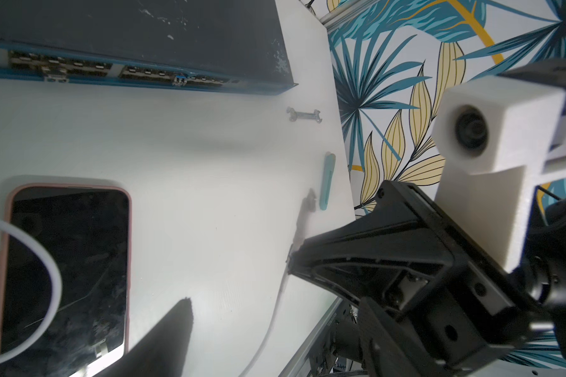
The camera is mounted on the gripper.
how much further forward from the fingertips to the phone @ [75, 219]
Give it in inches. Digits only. 3.1
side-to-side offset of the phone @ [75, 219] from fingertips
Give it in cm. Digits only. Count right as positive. -15.9
